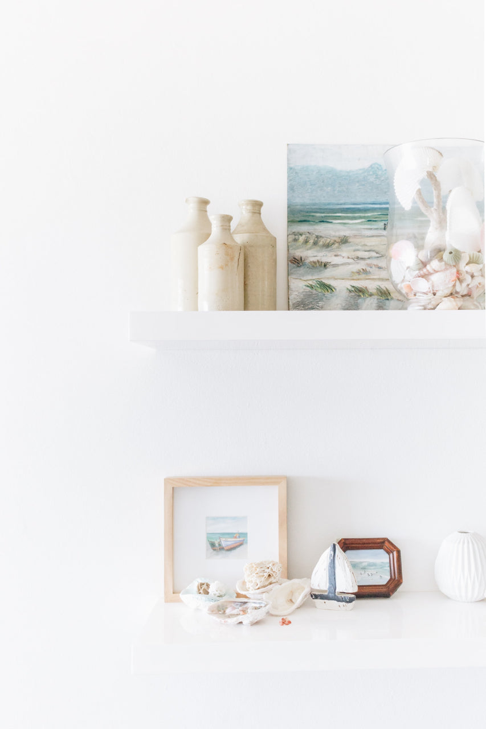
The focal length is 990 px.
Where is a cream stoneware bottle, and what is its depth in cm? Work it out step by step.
Position in the image: (188, 256)
Opposite edges: (179, 310), (197, 197)
Size in the image = sqrt((197 - 179)^2 + (310 - 197)^2) = 114 px
True size ≈ 18.5 cm
Distance = focal length * true size / size in the image = 990 * 18.5 / 114 = 160.7 cm
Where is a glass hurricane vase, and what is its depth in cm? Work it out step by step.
Position in the image: (437, 222)
Opposite edges: (434, 139), (440, 308)
Size in the image = sqrt((440 - 434)^2 + (308 - 139)^2) = 169 px
True size ≈ 26.6 cm
Distance = focal length * true size / size in the image = 990 * 26.6 / 169 = 155.8 cm
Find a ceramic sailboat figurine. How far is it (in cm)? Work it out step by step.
Position in the image: (333, 581)
Opposite edges: (333, 543), (333, 609)
Size in the image = 609 - 543 = 66 px
True size ≈ 10.7 cm
Distance = focal length * true size / size in the image = 990 * 10.7 / 66 = 160.5 cm
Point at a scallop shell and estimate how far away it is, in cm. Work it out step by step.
Position in the image: (239, 611)
Opposite edges: (207, 611), (269, 609)
Size in the image = sqrt((269 - 207)^2 + (611 - 609)^2) = 62 px
True size ≈ 9.8 cm
Distance = focal length * true size / size in the image = 990 * 9.8 / 62 = 156.5 cm
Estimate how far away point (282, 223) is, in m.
1.703
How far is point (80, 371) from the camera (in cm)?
169.5
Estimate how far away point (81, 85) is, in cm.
171.1
